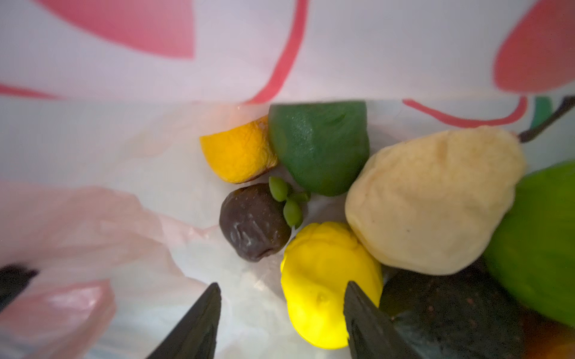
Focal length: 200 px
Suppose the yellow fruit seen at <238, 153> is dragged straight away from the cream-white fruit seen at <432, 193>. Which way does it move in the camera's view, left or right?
left
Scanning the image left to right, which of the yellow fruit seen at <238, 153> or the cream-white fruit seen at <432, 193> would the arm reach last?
the cream-white fruit
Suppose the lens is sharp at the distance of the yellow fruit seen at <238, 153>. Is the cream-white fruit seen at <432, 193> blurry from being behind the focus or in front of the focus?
in front of the focus
